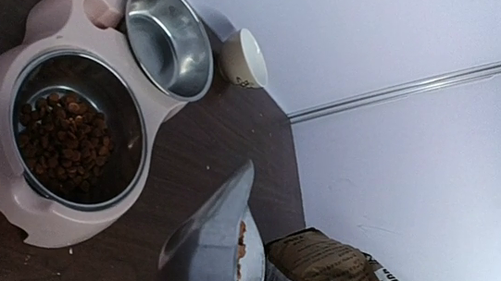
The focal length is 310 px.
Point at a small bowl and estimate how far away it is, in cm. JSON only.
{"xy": [242, 62], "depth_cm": 50.6}
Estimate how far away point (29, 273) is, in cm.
17.8
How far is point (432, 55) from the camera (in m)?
0.729
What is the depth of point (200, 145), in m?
0.437
